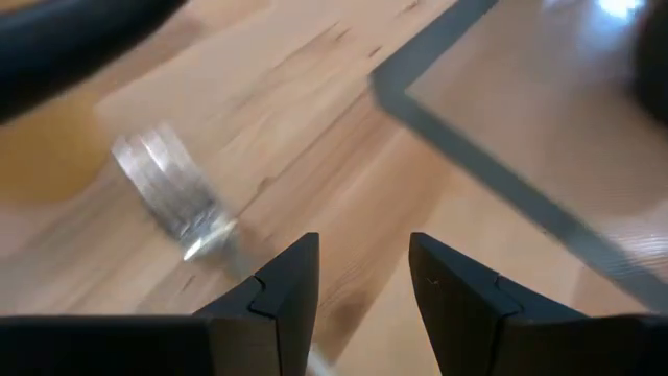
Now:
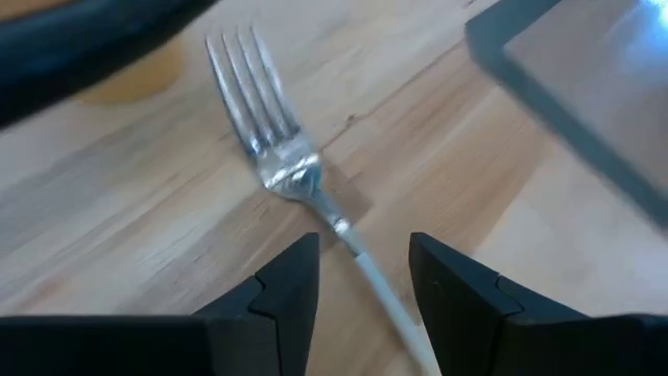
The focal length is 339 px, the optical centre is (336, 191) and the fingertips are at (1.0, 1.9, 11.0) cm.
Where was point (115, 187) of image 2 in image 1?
[47, 280]
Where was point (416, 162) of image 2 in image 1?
[327, 212]
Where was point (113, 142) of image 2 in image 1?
[41, 240]
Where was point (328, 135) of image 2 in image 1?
[243, 201]
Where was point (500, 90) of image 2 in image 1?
[405, 132]
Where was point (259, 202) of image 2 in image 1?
[181, 274]
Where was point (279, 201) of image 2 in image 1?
[199, 270]
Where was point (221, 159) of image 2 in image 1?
[144, 241]
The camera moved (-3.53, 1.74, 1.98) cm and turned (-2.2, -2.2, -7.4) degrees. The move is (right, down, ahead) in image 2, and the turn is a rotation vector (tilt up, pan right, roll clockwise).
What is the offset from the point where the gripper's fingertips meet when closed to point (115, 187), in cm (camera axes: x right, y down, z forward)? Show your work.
Match in image 1: (47, 280)
Lens distortion: small
Without the rotation = (47, 280) rotated by (2.2, 2.2, 7.4) degrees = (63, 228)
Shift in x = 63 - 115 = -52 px
Pixels from centre = 63 - 336 = -273 px
Depth = (focal length * move right - pixels from centre * move ahead) / shift = (339 * (-3.53) - (-273) * 1.98) / (-52) = (-1196.67 - (-540.54)) / (-52) = -656.13 / (-52) = 12.6 cm
Right of the camera = (x - centre x) * depth / focal length = (115 - 336) * 12.6 / 339 = -8.2 cm
Down from the camera = (y - centre y) * depth / focal length = (187 - 191) * 12.6 / 339 = -0.1 cm
Offset = (right, down, depth) - fingertips = (-8.2, -0.1, 12.6) - (1.0, 1.9, 11.0) = (-9.2, -2.0, 1.6) cm
Between the fingers? no
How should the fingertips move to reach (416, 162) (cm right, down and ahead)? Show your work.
Match in image 1: (327, 212)
Lens distortion: small
Without the rotation = (327, 212) rotated by (2.2, 2.2, 7.4) degrees = (338, 198)
Shift in x = 338 - 416 = -78 px
Pixels from centre = 338 - 336 = 2 px
Depth = (focal length * move right - pixels from centre * move ahead) / shift = (339 * (-3.53) - 2 * 1.98) / (-78) = (-1196.67 - 3.96) / (-78) = -1200.63 / (-78) = 15.4 cm
Right of the camera = (x - centre x) * depth / focal length = (416 - 336) * 15.4 / 339 = 3.6 cm
Down from the camera = (y - centre y) * depth / focal length = (162 - 191) * 15.4 / 339 = -1.3 cm
Offset = (right, down, depth) - fingertips = (3.6, -1.3, 15.4) - (1.0, 1.9, 11.0) = (2.6, -3.2, 4.4) cm
Between the fingers? no
